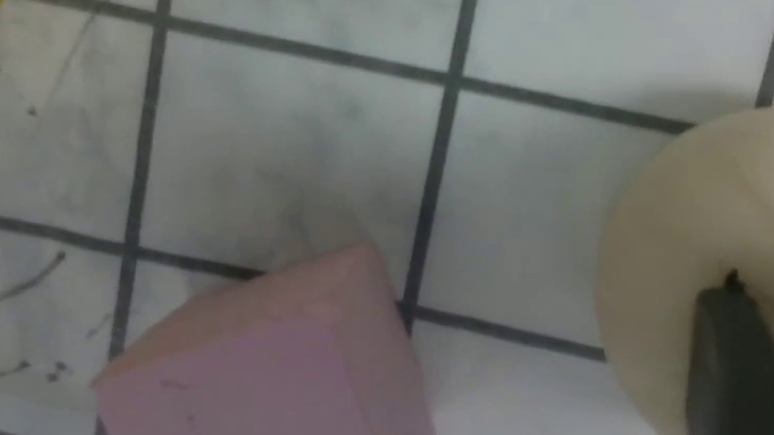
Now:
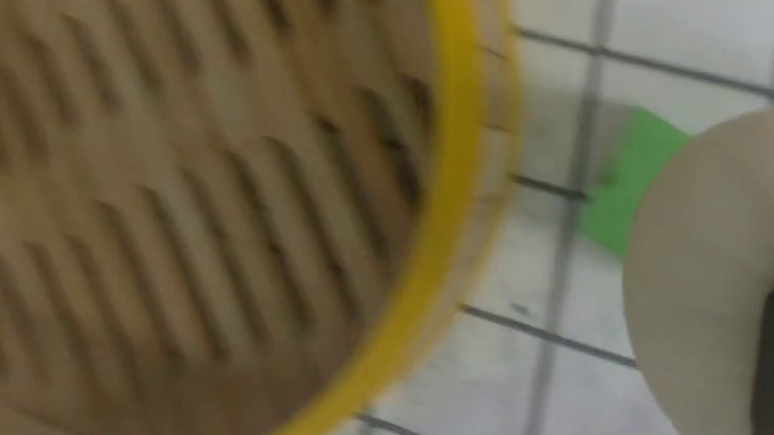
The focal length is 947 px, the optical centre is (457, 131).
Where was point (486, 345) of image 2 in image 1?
[51, 47]
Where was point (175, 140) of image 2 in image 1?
out of view
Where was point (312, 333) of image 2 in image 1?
out of view
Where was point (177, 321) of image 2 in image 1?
out of view
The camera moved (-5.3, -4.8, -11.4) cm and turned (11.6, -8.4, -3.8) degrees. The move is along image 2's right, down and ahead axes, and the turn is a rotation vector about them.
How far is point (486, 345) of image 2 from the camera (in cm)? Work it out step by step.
Match in image 1: (51, 47)
Lens distortion: small
Corrected for the turn = (51, 47) rotated by (-11.6, 8.4, 3.8) degrees = (207, 218)
Disparity in x = 207 - 486 = -279 px
Pixels from centre = 207 - 457 = -250 px
Depth = (focal length * move right - pixels from centre * move ahead) / disparity = (947 * (-5.3) - (-250) * (-11.4)) / (-279) = (-5019.1 - 2850) / (-279) = -7869.1 / (-279) = 28.2 cm
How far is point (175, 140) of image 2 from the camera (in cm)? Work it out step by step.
Match in image 1: out of view, so can't triangulate
Depth by eye: about 27.7 cm
